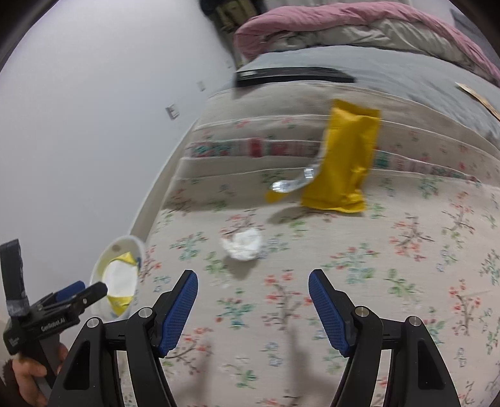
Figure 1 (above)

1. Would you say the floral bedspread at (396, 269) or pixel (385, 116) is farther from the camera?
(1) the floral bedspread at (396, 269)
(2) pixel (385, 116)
(2)
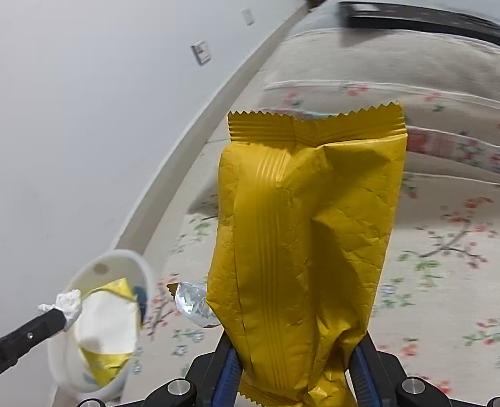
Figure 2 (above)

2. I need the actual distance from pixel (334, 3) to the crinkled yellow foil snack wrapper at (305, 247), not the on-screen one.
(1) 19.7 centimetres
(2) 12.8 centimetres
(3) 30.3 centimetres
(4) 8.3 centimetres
(3)
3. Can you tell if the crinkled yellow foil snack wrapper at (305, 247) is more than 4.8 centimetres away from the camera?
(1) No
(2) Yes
(2)
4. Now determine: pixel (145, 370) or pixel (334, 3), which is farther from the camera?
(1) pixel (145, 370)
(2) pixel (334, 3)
(2)
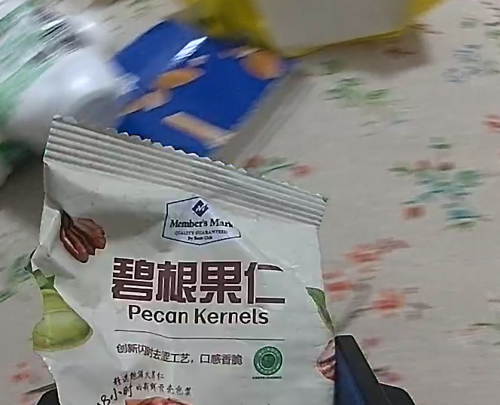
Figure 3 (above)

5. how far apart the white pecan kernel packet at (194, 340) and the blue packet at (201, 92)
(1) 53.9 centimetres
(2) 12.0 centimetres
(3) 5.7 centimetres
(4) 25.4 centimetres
(2)
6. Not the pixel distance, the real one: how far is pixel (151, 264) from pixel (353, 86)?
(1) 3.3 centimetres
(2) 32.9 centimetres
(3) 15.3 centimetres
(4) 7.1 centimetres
(3)
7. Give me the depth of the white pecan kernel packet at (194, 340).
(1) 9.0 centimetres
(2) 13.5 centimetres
(1)
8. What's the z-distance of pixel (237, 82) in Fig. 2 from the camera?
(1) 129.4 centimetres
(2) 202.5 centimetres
(1)
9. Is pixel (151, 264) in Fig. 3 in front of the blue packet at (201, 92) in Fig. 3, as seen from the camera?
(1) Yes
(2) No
(1)
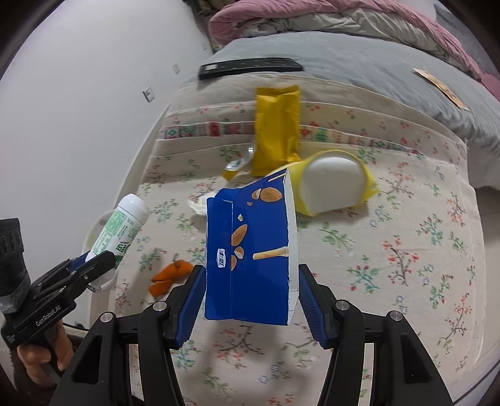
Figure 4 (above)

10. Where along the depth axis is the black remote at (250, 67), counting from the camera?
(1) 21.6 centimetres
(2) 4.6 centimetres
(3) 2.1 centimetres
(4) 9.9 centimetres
(1)
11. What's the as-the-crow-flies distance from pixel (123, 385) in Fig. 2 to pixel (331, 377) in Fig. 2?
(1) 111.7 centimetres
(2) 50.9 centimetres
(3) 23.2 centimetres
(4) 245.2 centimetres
(3)
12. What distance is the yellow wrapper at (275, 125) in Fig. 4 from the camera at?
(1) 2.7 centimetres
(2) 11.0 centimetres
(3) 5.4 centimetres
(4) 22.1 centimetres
(4)
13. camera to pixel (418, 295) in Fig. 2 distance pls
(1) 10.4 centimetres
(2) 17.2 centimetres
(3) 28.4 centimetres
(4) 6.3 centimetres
(2)
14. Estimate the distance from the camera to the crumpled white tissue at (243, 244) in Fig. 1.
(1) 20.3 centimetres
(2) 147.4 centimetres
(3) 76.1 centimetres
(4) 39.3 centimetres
(1)
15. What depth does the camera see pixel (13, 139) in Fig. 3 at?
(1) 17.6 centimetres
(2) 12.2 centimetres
(1)
